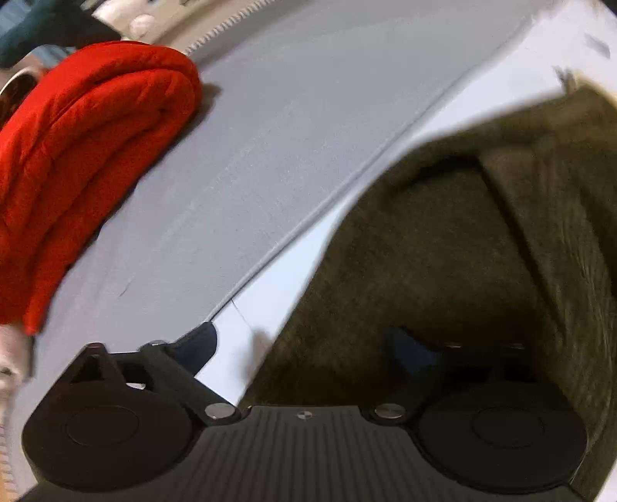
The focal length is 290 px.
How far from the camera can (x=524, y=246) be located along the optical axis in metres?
0.13

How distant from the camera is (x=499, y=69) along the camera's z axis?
0.641 feet

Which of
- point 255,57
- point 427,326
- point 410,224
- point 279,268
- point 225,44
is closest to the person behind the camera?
point 427,326

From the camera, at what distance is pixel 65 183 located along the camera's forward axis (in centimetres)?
29.5

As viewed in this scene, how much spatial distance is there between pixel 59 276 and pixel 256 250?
0.43m

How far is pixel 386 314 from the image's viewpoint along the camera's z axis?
153 mm

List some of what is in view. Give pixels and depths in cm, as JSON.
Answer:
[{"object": "grey bedcover", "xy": [290, 136], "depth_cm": 27.0}, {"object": "pants", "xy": [443, 251], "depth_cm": 15.3}, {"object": "red folded blanket", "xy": [88, 147], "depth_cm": 28.7}]

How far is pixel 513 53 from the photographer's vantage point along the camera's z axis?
19.6 cm

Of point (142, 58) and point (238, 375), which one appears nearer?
point (238, 375)

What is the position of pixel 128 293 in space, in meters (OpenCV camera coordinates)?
(-0.201, 0.039, 0.284)

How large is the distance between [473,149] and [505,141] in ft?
0.08

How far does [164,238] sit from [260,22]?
64.4 cm

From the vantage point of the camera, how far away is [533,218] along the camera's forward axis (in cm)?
12.6

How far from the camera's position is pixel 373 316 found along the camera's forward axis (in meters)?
0.15

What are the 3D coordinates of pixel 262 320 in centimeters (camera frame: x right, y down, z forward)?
(-2.9, 4.2, 19.7)

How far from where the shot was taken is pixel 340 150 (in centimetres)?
23.3

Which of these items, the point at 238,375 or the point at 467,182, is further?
the point at 238,375

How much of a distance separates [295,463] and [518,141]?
195 mm
